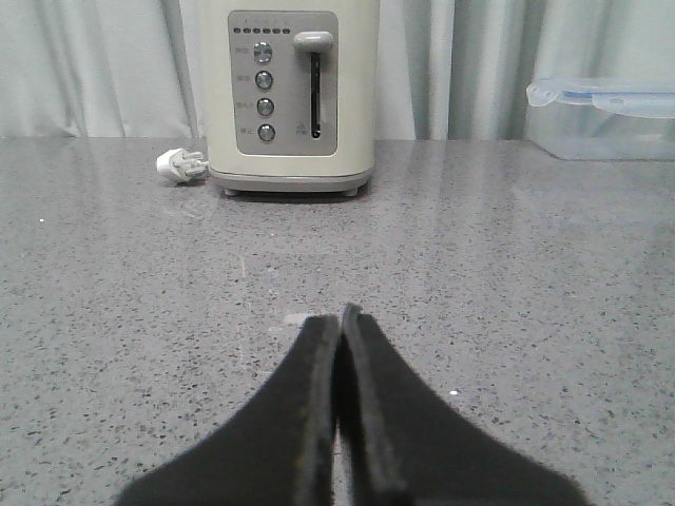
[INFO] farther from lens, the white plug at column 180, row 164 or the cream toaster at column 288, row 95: the white plug
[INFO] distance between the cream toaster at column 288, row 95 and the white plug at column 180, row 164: 13.8 centimetres
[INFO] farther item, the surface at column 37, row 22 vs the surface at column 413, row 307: the surface at column 37, row 22
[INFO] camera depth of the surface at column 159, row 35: 63.4 centimetres
